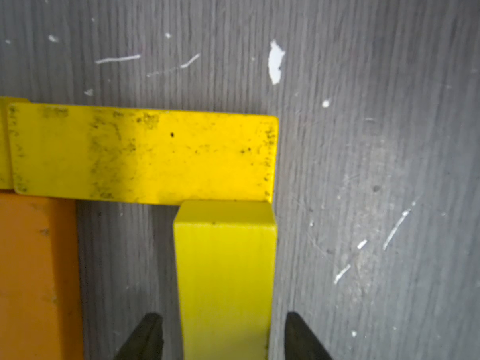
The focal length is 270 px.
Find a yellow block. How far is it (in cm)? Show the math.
Position in the image: (225, 272)
Endpoints: (180, 313), (271, 313)
Size in pixels = 271 - 180 = 91 px
True size ≈ 2.7 cm
Depth = focal length × true size / size in pixels = 270 × 2.7 / 91 = 8.0 cm
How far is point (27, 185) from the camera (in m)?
0.091
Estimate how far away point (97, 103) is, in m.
0.100
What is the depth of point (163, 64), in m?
0.096
